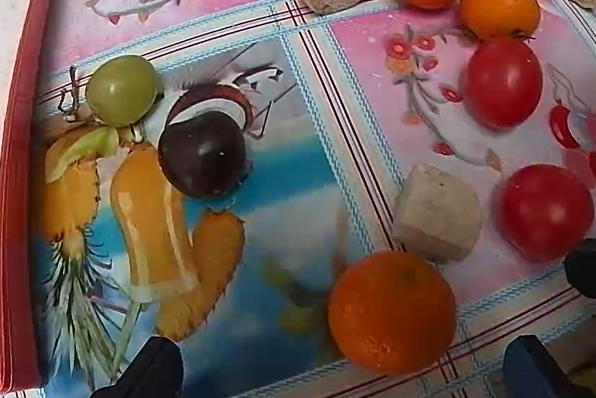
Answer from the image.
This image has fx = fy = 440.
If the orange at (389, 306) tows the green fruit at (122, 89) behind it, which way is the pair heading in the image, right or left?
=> right
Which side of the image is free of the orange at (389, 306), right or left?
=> left
